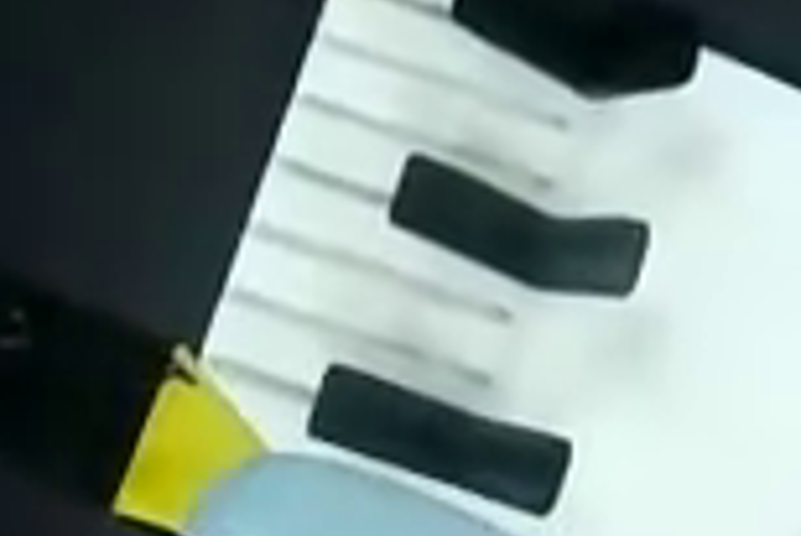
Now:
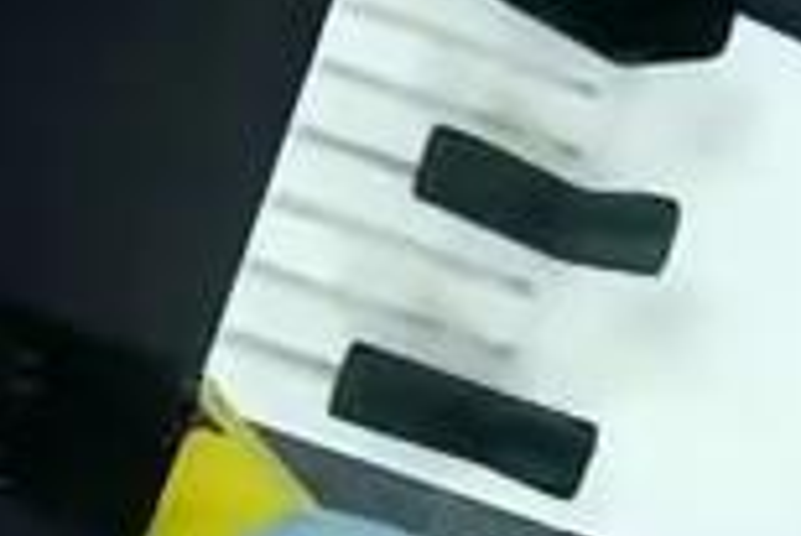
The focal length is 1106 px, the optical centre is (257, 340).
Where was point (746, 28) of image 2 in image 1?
[711, 60]
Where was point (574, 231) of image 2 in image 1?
[547, 258]
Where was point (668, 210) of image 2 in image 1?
[637, 232]
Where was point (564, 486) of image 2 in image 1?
[538, 503]
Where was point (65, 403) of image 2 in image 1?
[49, 356]
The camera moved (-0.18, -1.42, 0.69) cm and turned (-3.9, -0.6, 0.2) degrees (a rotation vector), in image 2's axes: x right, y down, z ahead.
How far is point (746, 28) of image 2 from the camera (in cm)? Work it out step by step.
Same point in image 1: (711, 60)
Lens distortion: too large to triangulate
Depth ≈ 29.1 cm
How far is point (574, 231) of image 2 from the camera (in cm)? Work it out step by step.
Same point in image 1: (547, 258)
Lens distortion: too large to triangulate
Depth ≈ 27.6 cm
